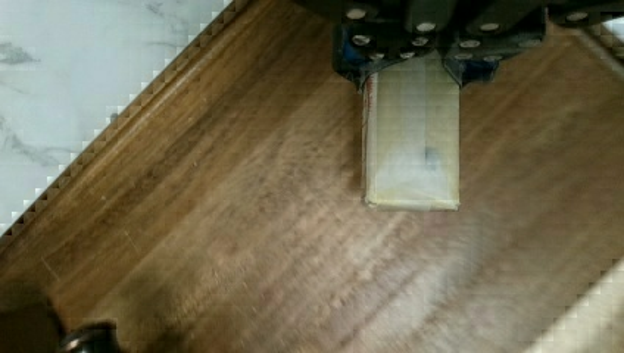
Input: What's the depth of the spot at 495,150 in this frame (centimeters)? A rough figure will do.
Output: 22 centimeters.
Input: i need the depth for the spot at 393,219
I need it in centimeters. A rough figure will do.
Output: 23 centimeters.
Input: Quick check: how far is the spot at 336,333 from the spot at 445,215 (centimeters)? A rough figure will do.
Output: 8 centimeters.
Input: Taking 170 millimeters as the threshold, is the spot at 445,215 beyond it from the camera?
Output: Yes.
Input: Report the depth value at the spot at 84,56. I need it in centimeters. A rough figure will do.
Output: 27 centimeters.
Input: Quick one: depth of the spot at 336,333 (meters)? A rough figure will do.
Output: 0.23 meters.
